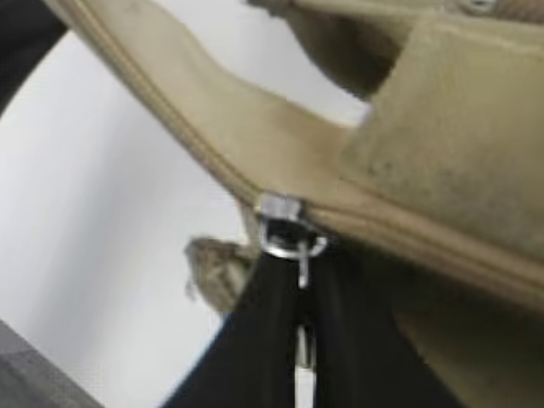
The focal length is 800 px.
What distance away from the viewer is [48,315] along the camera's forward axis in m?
0.512

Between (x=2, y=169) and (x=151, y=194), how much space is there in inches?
5.29

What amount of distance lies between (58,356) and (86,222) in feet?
0.288

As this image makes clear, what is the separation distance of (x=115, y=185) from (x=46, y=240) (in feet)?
0.235

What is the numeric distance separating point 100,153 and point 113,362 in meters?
0.121

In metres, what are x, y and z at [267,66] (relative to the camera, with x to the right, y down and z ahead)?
(-0.002, -0.068, 0.395)

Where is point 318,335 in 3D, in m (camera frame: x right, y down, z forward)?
(0.006, 0.016, 0.099)

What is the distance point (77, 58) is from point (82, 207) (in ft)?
0.290

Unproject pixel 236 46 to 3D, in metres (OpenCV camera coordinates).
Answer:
(-0.018, -0.080, 0.406)

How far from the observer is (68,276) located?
0.498m

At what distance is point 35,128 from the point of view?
19.98 inches

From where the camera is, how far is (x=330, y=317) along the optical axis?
9.8 cm

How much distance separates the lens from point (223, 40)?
411 millimetres

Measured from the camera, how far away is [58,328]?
1.662 feet

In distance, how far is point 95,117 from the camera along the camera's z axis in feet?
1.553

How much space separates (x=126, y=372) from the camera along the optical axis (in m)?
0.472

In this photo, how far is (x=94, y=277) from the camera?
19.02 inches
